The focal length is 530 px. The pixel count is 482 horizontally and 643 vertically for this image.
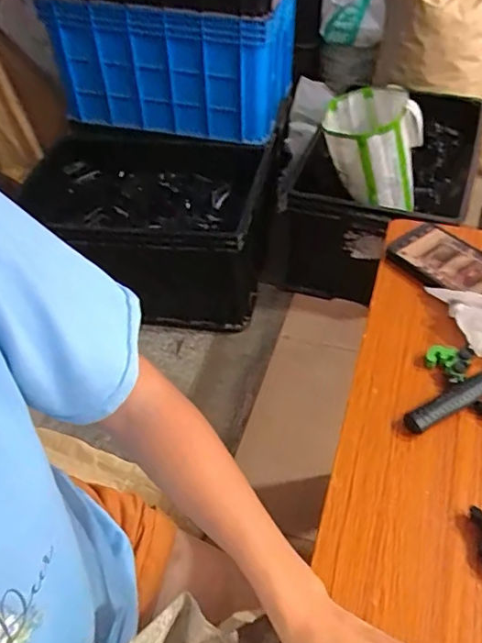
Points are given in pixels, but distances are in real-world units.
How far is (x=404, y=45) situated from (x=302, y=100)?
44.5cm

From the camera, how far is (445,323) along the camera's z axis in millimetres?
564

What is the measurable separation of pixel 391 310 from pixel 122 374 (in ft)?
1.08

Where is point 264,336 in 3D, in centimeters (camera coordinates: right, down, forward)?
(6.5, 4.3, 143.1)

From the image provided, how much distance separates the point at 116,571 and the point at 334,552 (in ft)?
0.72

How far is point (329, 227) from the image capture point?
136.4 centimetres

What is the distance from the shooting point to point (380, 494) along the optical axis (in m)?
0.43

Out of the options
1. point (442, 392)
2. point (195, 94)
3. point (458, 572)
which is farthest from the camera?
point (195, 94)

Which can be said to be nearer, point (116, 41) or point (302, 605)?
point (302, 605)

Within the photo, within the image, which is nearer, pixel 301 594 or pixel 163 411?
pixel 301 594

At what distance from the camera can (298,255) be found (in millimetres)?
1500

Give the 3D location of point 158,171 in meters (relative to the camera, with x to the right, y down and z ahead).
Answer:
(-0.248, -0.448, 1.649)

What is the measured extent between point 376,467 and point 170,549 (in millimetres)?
260

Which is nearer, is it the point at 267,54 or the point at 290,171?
the point at 267,54

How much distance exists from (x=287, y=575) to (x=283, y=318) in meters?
1.11

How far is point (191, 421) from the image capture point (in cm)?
39.4

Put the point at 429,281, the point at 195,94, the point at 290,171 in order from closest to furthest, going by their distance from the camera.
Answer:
the point at 429,281 < the point at 195,94 < the point at 290,171

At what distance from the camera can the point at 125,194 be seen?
5.288 feet

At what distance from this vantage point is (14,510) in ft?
0.99

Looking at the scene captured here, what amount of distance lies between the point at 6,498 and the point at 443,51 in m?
1.81

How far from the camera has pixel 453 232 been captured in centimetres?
67.2

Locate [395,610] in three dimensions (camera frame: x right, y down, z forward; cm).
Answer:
(11.5, 21.4, 37.2)

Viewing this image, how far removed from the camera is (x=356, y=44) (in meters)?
2.16
